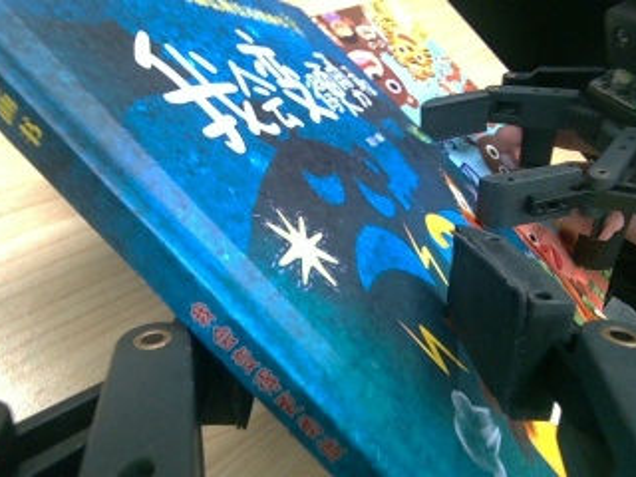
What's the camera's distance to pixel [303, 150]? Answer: The depth of pixel [303, 150] is 11.0 centimeters.
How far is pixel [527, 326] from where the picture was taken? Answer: Measured from the camera, pixel [527, 326] is 7.4 centimeters away.
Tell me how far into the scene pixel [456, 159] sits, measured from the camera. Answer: In this image, the depth of pixel [456, 159] is roughly 26.0 centimeters.
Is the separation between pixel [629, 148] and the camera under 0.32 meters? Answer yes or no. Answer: Yes
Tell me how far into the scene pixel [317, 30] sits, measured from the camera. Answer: The range from the camera to pixel [317, 30] is 21.6 centimeters.
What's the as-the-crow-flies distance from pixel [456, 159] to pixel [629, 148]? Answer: Measured in 3D, the distance from pixel [456, 159] to pixel [629, 148] is 9.0 centimeters.
